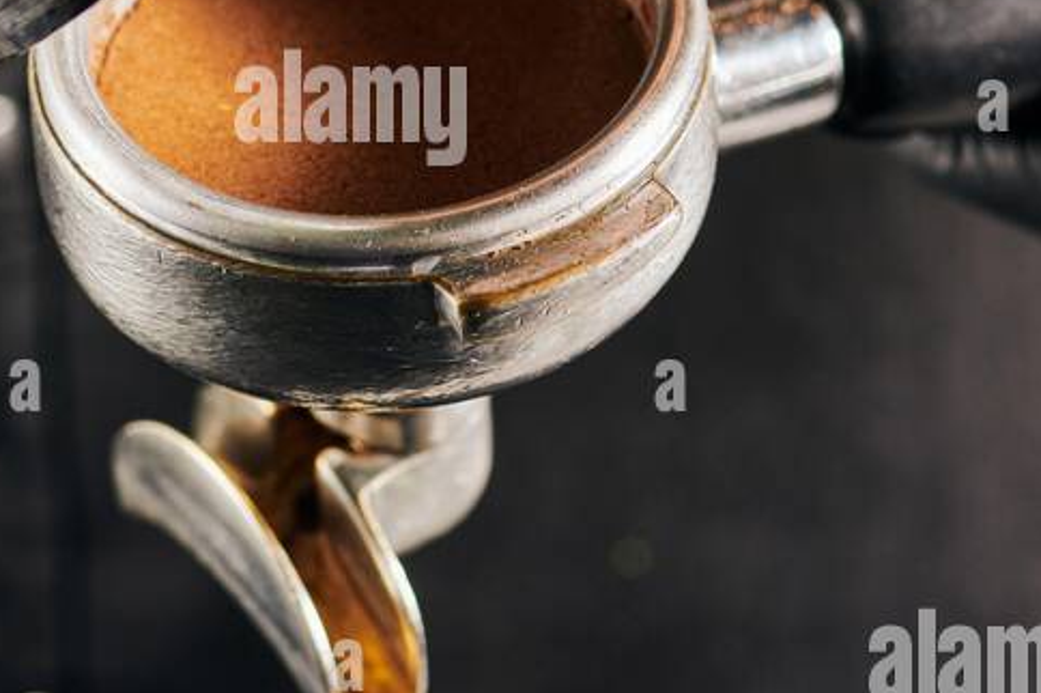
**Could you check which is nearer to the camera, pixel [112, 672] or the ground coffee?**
The ground coffee.

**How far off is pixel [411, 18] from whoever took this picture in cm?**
43.5 centimeters.

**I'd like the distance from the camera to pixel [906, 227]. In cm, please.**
54.6 centimeters.

